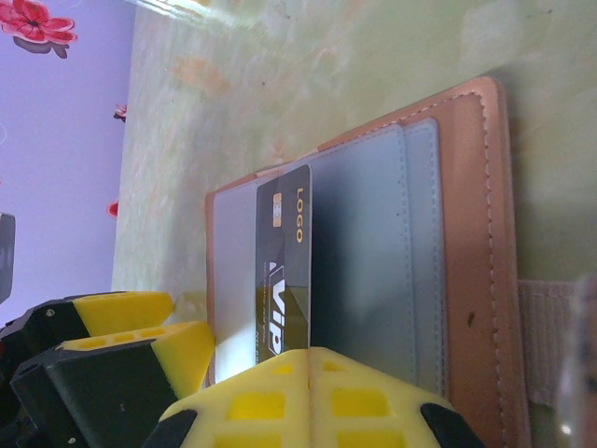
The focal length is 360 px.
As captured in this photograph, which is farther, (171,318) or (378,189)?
(171,318)

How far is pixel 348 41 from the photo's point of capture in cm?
12.1

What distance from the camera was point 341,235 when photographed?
107mm

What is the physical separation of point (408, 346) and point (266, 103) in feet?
0.413

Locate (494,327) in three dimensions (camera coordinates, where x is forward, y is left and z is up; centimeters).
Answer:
(7.2, -3.8, -2.0)

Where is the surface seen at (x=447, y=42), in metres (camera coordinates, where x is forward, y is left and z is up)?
(0.089, -0.036, 0.045)

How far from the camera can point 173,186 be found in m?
0.294

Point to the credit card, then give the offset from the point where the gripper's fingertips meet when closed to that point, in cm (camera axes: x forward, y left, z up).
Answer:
[284, 271], offset (2.2, 0.7, 2.2)

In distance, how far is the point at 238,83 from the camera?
0.198 m

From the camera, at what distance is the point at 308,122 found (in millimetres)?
137

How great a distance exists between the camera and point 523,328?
68 millimetres

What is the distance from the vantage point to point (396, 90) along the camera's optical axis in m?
0.101

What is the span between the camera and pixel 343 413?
0.236ft

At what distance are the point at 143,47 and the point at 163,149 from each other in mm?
253

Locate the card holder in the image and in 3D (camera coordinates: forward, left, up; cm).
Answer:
[466,234], at (7.7, -3.5, -0.2)

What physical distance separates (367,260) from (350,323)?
1.9cm

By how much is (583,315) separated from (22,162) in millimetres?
709

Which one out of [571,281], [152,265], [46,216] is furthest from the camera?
[46,216]

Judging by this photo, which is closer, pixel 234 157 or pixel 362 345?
pixel 362 345
